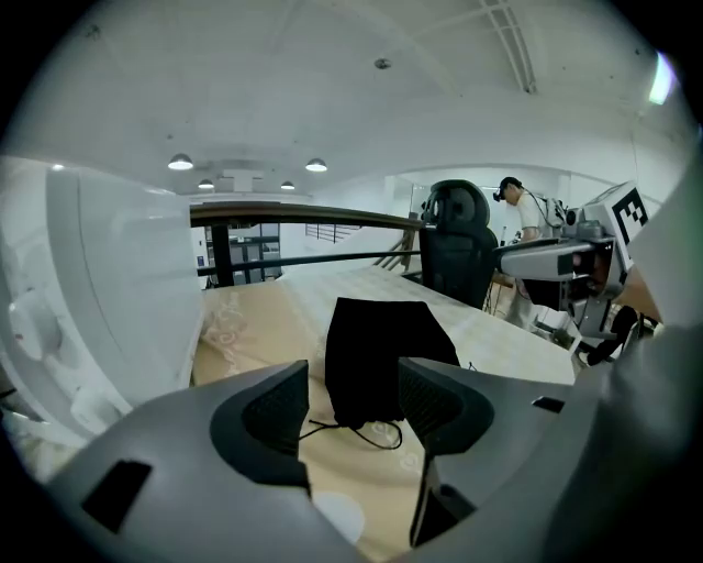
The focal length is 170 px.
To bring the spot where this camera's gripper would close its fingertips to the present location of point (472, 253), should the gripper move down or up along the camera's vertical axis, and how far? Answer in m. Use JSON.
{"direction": "up", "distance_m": 0.135}

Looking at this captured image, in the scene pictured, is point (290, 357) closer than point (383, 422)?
No

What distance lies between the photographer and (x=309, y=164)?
3.321 m

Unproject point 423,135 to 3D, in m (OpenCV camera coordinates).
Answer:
(1.343, -2.774, 2.449)

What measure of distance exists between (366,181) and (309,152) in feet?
6.243

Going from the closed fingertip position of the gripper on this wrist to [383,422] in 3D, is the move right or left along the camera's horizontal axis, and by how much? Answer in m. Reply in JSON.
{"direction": "right", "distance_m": 0.027}

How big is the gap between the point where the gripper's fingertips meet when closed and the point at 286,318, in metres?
0.281

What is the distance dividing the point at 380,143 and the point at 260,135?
9.405 ft

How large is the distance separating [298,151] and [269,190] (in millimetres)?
2127

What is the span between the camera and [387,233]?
2.951 meters

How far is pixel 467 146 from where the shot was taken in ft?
6.746

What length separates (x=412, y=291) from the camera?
542 mm

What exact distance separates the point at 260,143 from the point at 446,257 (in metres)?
5.154

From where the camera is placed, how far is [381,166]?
3.497 m

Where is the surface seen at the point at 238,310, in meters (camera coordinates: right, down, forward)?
(-0.269, 0.071, 0.345)

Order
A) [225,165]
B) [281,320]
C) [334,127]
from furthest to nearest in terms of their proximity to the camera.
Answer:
[225,165], [334,127], [281,320]

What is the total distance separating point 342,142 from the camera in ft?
11.784

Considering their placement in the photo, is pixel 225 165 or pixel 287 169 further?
pixel 287 169

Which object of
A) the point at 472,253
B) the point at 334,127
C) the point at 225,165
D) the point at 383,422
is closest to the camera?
the point at 383,422

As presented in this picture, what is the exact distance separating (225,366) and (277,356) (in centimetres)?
8.1

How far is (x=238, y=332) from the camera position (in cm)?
27.5

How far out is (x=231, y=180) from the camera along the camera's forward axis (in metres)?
4.267

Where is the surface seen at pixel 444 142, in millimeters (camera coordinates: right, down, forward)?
(1652, -2511, 2280)

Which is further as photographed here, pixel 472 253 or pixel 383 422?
pixel 472 253

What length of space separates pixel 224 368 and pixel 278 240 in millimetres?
7314

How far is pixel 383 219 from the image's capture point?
881mm

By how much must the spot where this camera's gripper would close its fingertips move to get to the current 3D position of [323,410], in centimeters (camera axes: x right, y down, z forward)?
(-4.3, 10.0, 5.5)
